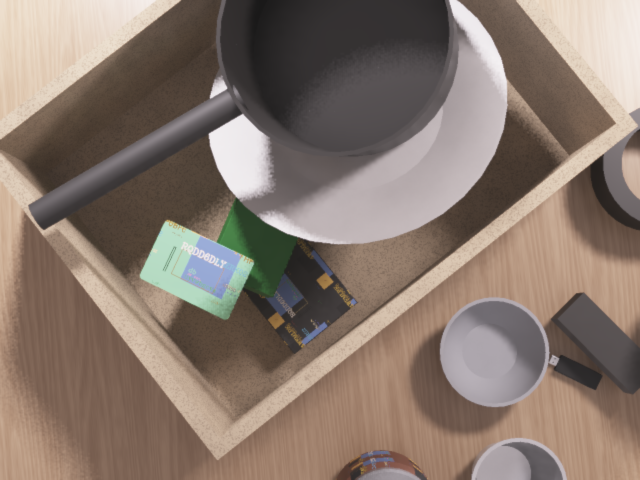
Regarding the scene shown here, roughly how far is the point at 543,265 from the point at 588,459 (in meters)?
0.175

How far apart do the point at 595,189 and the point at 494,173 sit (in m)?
0.090

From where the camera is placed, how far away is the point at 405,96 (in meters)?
0.901

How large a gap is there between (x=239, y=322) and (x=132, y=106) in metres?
0.216

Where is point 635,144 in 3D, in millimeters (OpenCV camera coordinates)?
(283, -86, 1041)

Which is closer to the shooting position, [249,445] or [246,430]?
[246,430]

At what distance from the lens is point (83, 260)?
869 millimetres

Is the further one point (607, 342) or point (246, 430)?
point (607, 342)

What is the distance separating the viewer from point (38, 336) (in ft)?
3.377

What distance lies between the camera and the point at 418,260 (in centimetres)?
103.1

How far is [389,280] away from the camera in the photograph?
1029mm

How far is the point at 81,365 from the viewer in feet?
3.370

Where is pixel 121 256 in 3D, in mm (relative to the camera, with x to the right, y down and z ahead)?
(-176, 15, 1031)

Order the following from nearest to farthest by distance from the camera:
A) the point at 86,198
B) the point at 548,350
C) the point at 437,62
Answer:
the point at 86,198, the point at 437,62, the point at 548,350

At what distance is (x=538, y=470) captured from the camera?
0.994 metres

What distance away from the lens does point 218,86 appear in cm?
94.3

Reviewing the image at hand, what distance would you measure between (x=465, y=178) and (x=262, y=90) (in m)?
0.177
